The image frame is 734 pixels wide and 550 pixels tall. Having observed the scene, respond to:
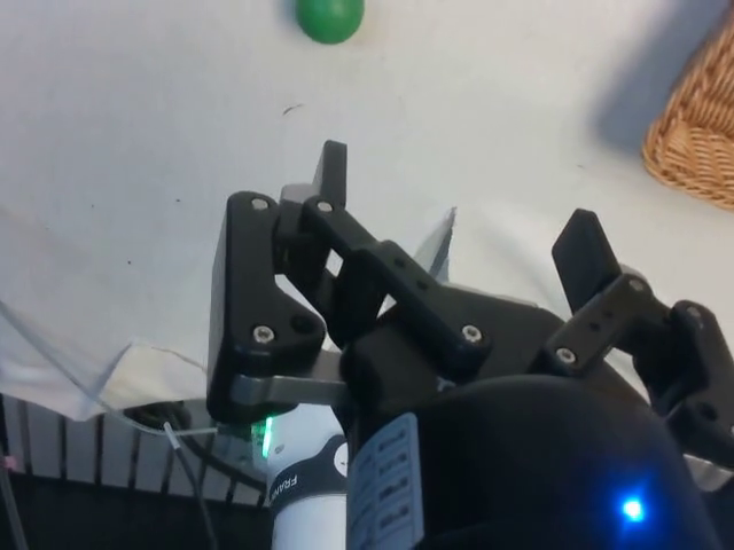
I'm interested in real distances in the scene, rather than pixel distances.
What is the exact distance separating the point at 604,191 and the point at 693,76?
0.14m

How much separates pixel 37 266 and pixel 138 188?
0.14 m

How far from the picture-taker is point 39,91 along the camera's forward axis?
1.642 feet

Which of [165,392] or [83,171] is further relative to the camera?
[165,392]

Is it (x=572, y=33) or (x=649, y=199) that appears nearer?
(x=572, y=33)

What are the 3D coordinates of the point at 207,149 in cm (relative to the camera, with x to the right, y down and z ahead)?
(-12.4, -10.5, 53.4)

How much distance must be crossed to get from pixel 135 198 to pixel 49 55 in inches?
4.91

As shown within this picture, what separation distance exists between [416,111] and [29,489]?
660 mm

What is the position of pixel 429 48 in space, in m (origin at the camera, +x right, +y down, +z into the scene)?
(0.041, -0.163, 0.478)

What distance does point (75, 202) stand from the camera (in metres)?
0.57

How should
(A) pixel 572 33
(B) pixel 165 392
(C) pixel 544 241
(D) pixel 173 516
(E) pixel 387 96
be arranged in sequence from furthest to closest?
(D) pixel 173 516
(B) pixel 165 392
(C) pixel 544 241
(E) pixel 387 96
(A) pixel 572 33

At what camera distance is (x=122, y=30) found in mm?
470

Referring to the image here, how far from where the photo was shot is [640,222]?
582 millimetres

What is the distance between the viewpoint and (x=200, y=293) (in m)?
0.64

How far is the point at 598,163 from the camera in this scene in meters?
0.54

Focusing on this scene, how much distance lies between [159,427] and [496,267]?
1.367 feet

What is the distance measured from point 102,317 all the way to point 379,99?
0.34m

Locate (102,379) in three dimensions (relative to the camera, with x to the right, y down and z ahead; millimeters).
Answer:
(-271, 94, 715)

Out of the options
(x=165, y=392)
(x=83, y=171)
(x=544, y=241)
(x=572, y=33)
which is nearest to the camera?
(x=572, y=33)

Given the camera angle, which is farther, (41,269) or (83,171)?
(41,269)

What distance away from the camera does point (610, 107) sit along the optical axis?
0.51m

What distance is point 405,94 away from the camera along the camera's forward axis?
502 mm

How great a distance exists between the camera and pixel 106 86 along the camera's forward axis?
1.636ft
